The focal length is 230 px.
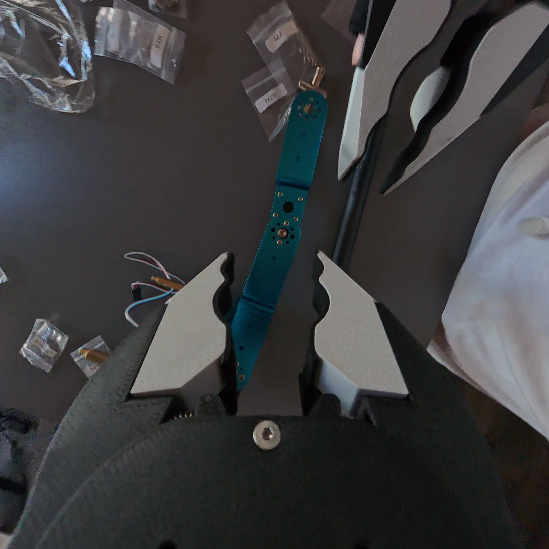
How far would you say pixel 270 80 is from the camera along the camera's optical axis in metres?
0.208

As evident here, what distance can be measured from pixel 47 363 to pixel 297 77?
40.7cm

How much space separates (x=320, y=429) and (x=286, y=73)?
265 millimetres

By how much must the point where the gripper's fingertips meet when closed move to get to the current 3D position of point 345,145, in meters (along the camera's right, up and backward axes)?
(0.049, 0.073, -0.003)

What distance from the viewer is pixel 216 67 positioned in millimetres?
211

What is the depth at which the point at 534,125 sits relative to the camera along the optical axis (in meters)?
0.205

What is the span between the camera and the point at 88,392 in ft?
0.205

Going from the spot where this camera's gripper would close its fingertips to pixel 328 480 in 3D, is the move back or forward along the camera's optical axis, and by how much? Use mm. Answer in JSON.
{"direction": "back", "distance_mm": 109}

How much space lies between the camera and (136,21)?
0.671 feet

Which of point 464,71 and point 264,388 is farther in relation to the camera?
point 264,388

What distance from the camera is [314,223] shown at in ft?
0.739

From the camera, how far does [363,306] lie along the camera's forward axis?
91mm

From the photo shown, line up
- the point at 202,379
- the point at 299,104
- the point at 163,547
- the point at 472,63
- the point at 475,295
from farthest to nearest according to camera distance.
the point at 475,295, the point at 299,104, the point at 472,63, the point at 202,379, the point at 163,547

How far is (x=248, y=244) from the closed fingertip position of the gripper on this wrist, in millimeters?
86

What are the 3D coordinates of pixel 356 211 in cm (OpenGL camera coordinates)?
(7.3, 5.7, -20.7)

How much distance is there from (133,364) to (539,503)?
7.913 feet

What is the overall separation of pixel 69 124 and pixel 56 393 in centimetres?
30.1

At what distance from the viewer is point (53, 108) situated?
22.6 centimetres

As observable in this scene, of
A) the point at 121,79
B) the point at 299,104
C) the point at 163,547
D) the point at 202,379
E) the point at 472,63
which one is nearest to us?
the point at 163,547

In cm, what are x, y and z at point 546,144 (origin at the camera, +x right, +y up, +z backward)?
(21.4, 10.3, -18.1)

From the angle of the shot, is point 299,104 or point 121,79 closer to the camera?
point 299,104

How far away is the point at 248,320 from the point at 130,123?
0.226m

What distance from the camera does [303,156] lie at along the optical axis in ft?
0.527

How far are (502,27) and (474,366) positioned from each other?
22.6 cm

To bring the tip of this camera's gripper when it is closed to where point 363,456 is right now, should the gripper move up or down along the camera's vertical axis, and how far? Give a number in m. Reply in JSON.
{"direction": "down", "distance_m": 0.051}

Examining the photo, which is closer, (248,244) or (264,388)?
(248,244)

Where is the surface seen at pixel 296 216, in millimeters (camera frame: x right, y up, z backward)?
(16, 42, -167)
